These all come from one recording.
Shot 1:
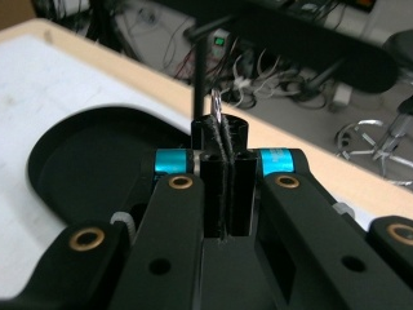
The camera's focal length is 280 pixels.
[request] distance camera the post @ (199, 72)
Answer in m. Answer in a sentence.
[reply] It's roughly 0.224 m from the lens.
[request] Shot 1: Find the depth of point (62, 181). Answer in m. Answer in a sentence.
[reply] That's 0.294 m.
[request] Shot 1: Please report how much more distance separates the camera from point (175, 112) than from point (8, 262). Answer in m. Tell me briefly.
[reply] Just about 0.154 m.
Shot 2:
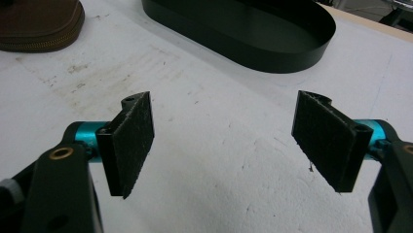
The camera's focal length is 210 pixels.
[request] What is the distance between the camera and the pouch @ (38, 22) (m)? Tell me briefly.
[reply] Maybe 0.253 m.
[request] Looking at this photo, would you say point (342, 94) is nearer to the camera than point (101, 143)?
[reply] no
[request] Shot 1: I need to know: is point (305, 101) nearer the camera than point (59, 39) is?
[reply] no
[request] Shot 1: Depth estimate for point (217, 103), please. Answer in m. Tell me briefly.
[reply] Maybe 0.112 m.
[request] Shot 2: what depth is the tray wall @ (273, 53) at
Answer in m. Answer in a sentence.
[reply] I'd say 0.228 m.
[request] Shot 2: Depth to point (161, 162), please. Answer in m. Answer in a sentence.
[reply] Its depth is about 0.176 m.
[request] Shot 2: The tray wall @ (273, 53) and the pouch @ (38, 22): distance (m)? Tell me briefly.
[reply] Roughly 0.280 m.
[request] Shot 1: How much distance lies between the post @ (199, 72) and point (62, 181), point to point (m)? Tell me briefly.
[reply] Around 0.190 m.
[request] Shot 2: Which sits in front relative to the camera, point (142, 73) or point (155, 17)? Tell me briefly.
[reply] Looks like point (142, 73).
